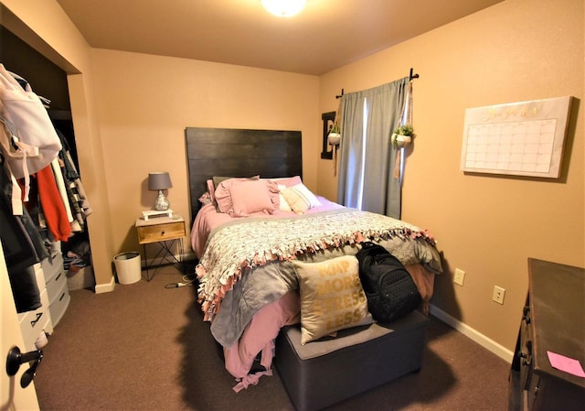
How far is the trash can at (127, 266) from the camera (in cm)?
290.4
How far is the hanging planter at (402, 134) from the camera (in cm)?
245.9
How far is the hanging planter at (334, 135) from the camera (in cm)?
343.8
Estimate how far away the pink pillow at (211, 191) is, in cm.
322.3
